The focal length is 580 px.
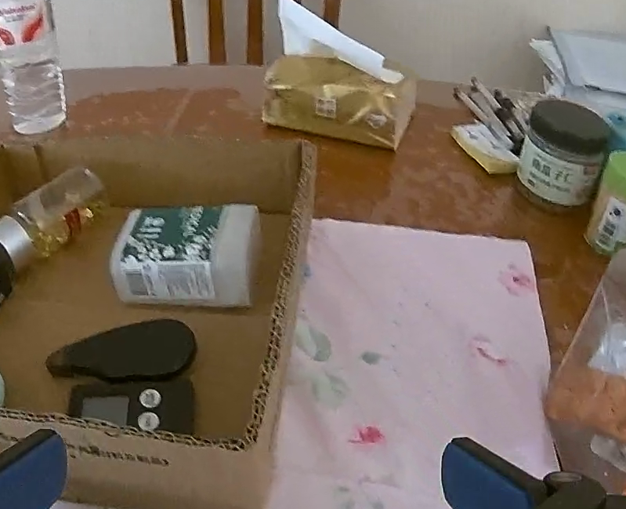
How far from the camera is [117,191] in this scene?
42.8 centimetres

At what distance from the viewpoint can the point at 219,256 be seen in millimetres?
326

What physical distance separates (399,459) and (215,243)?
15.8cm

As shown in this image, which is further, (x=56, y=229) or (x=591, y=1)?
(x=591, y=1)

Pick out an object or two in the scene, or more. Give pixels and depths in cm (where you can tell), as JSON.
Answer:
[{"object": "gold tissue pack", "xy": [339, 99], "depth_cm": 51.8}, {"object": "black oval case", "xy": [124, 350], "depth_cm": 30.4}, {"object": "small black scale", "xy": [132, 405], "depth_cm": 28.4}, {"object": "water bottle", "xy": [30, 41]}, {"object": "open cardboard box", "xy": [276, 362], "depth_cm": 24.9}, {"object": "silver cap", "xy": [9, 244], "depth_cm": 34.2}]

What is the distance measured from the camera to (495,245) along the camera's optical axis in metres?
0.433

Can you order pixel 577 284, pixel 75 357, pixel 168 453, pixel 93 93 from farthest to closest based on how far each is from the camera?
pixel 93 93
pixel 577 284
pixel 75 357
pixel 168 453

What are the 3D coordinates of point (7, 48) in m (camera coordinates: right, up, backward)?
(-0.293, 0.209, -0.491)

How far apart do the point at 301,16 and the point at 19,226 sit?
303 mm

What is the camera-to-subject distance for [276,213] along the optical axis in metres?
0.434

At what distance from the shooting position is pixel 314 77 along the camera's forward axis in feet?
1.732

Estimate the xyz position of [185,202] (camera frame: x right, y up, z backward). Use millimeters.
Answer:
(-95, 40, -432)

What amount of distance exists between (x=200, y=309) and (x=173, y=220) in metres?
0.057

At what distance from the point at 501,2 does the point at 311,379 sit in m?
1.166

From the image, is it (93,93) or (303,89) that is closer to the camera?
(303,89)

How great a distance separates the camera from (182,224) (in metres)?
0.348

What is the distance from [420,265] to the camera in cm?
41.0

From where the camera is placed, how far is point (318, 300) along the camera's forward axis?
381 mm
